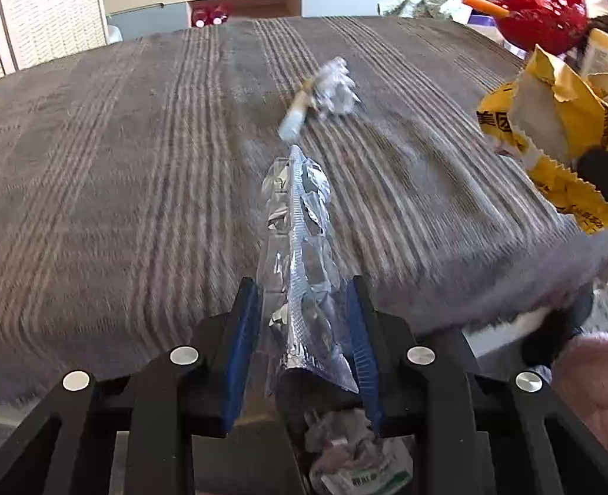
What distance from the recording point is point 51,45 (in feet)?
2.126

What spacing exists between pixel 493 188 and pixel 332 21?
443 millimetres

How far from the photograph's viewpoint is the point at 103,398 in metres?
0.067

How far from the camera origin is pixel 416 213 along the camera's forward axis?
0.233 meters

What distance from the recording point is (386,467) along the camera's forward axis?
368 mm

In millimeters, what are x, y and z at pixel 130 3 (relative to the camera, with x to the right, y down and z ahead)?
(-747, -1000, 1149)

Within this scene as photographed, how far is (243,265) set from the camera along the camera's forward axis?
8.09 inches

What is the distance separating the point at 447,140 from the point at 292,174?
0.209m

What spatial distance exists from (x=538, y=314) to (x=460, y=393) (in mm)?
598

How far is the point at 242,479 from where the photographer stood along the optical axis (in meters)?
0.402

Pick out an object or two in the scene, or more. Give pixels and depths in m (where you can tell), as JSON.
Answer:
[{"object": "striped table cloth", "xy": [97, 171], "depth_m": 0.260}, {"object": "red bag", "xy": [539, 12], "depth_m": 0.425}, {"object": "crumpled foil wad", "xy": [333, 91]}, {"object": "clear plastic blister pack", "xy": [301, 241]}, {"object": "dark bin", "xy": [304, 483], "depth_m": 0.369}, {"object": "small tube", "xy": [295, 115], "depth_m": 0.294}]

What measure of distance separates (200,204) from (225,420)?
190mm

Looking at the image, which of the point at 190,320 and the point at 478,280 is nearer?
the point at 190,320

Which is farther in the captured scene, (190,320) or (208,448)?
(208,448)

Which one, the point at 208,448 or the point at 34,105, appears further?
the point at 208,448

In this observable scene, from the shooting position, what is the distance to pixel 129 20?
1.208m

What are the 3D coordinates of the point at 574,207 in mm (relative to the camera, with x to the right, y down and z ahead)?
(116, -13, 124)

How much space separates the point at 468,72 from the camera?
0.402 m
